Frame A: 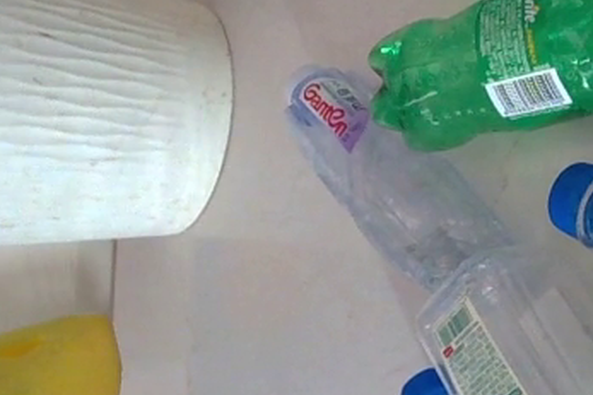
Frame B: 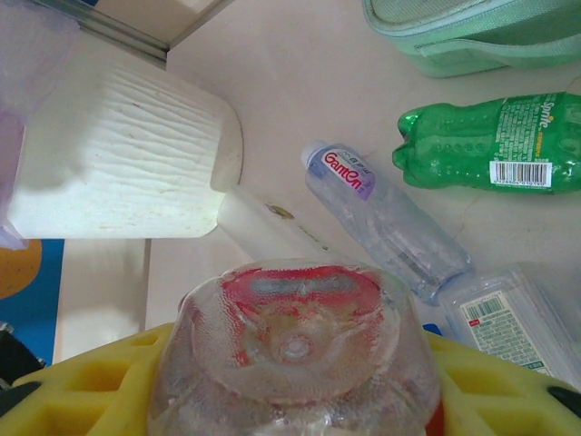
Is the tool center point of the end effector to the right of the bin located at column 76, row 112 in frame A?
yep
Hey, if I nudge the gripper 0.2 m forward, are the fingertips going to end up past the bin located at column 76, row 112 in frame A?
nope
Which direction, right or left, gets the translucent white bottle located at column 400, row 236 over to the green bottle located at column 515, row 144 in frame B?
right
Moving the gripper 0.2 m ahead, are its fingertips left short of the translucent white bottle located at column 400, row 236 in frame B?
nope
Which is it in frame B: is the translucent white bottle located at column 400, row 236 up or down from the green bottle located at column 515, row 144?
down
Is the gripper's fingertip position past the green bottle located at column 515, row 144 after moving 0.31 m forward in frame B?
yep
